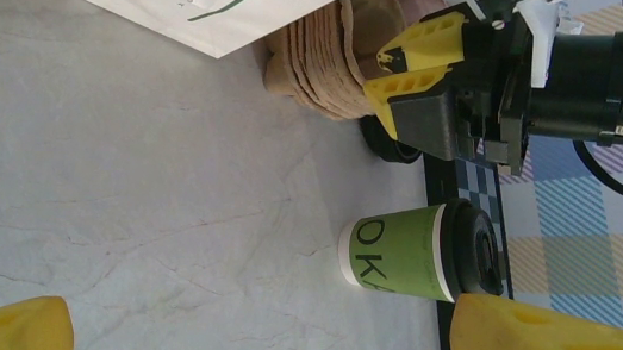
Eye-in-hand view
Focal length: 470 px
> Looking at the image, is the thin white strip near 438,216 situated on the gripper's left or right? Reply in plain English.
My answer: right.
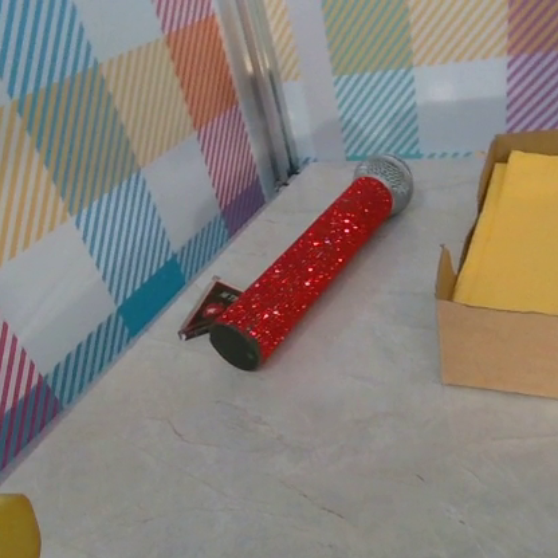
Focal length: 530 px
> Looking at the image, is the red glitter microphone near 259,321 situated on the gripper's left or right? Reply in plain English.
My answer: left.
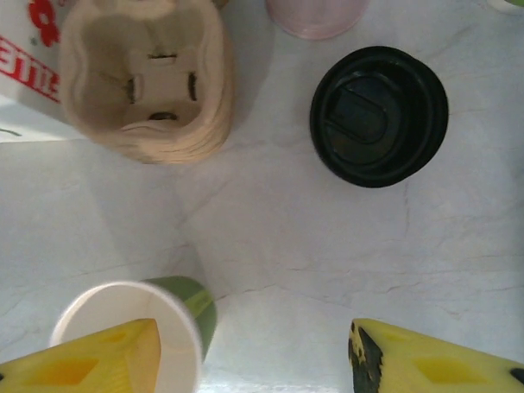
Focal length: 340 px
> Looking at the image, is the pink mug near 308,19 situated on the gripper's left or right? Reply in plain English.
My answer: right.
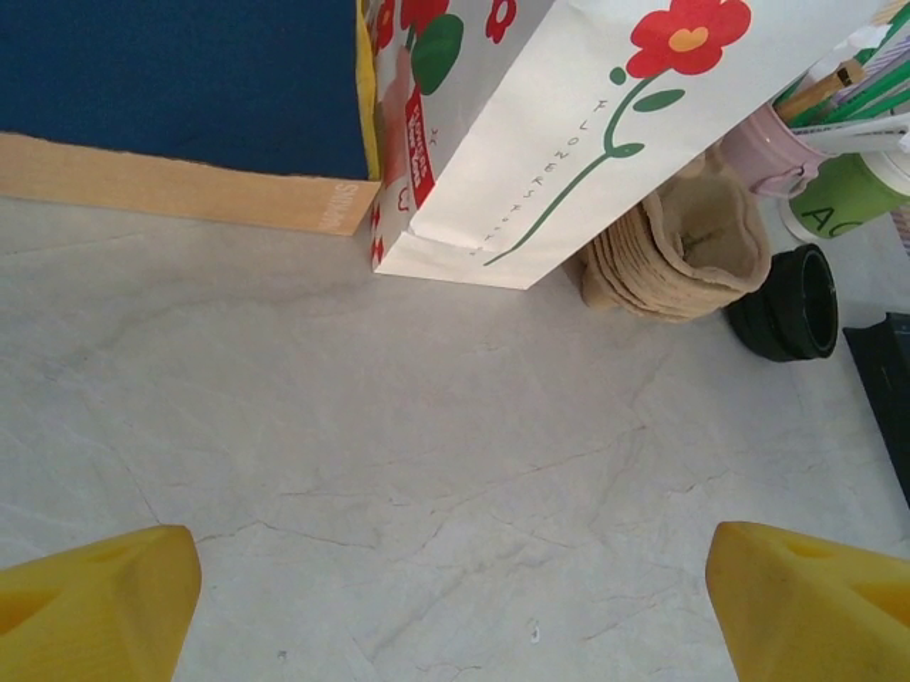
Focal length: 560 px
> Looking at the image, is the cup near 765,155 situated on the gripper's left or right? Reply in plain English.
My answer: right.
